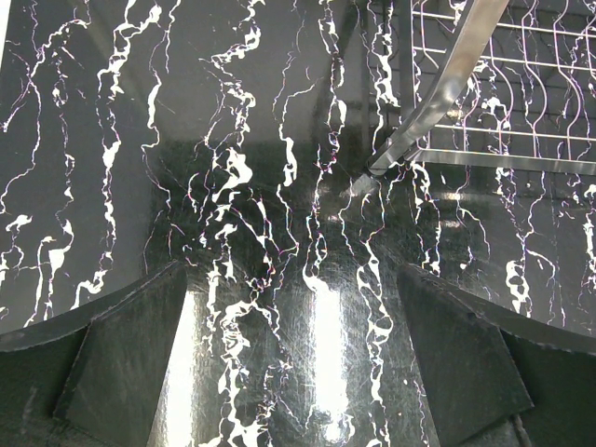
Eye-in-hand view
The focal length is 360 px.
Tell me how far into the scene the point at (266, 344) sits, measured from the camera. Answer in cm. Depth: 34.4 cm.
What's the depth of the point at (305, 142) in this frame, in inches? Roughly 15.0 in.
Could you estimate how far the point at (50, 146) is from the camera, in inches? 13.8 in.
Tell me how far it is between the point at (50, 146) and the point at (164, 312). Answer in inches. I'd say 12.5 in.
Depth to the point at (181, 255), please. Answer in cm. Roughly 34.8 cm.
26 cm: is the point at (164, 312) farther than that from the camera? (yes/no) no
